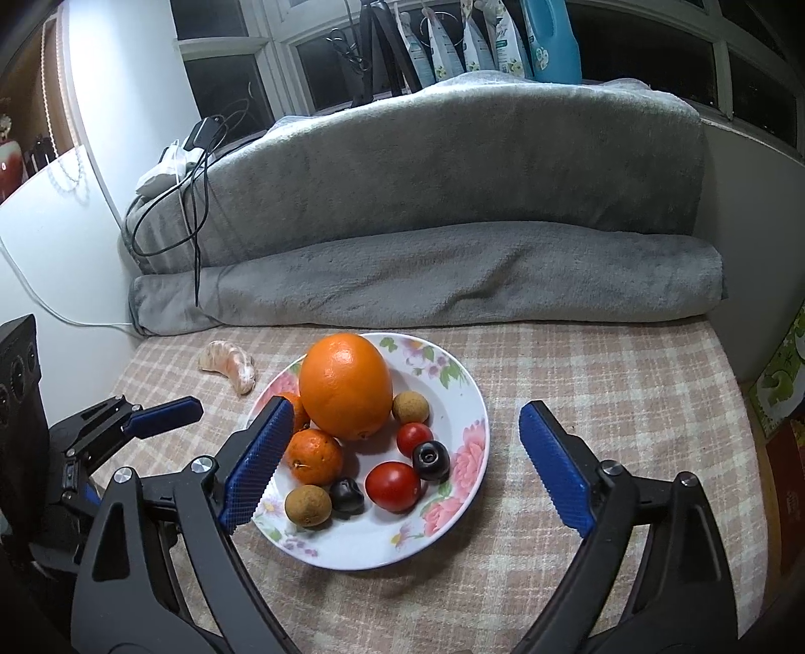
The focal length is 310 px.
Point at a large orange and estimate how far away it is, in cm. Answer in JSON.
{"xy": [345, 378], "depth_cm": 18.6}
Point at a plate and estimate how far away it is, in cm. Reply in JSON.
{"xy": [373, 539], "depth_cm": 14.4}
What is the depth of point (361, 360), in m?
0.196
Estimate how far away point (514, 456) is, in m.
0.184
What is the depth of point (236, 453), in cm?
7.7
